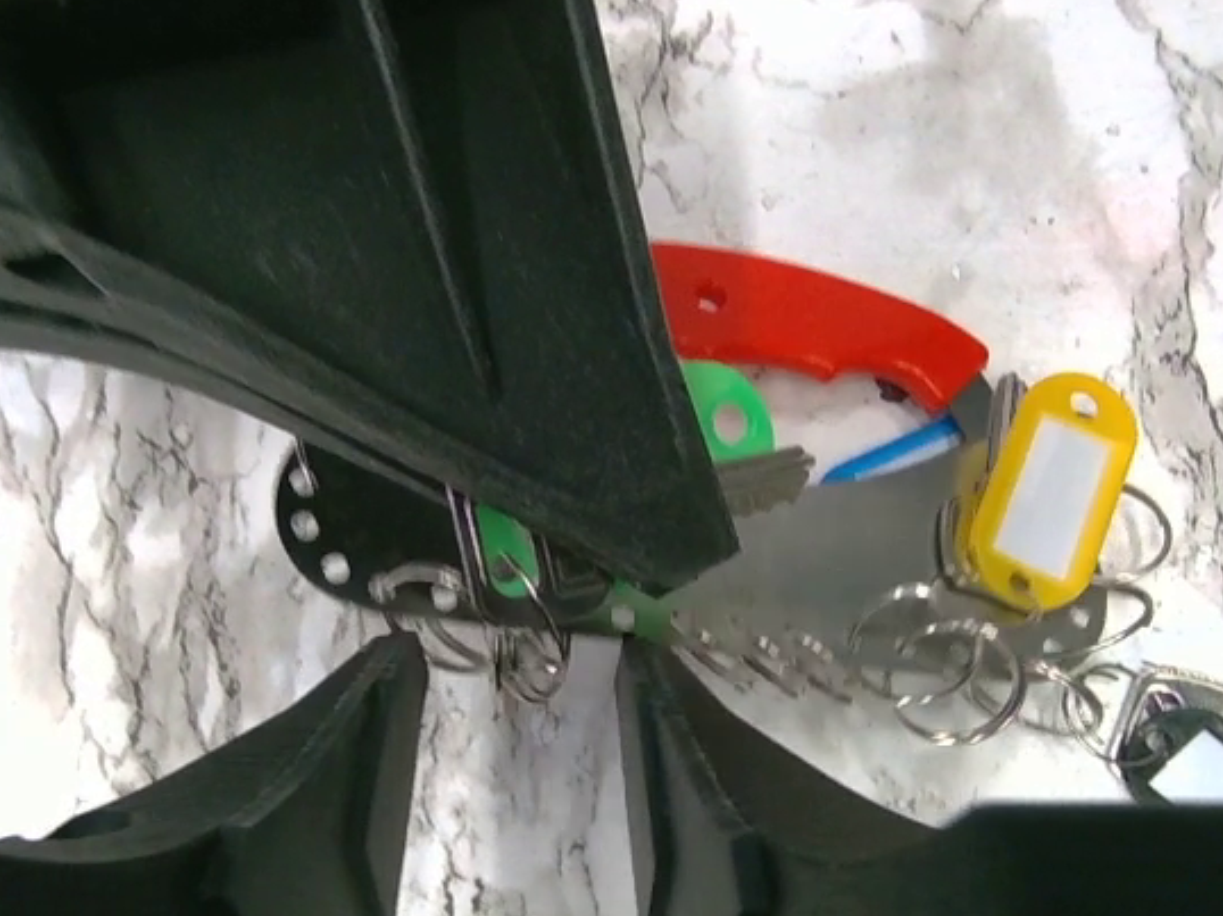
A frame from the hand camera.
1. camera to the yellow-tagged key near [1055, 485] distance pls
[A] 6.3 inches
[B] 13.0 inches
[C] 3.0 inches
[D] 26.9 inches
A
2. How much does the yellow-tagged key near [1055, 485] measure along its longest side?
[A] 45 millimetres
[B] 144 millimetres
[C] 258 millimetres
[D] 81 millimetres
A
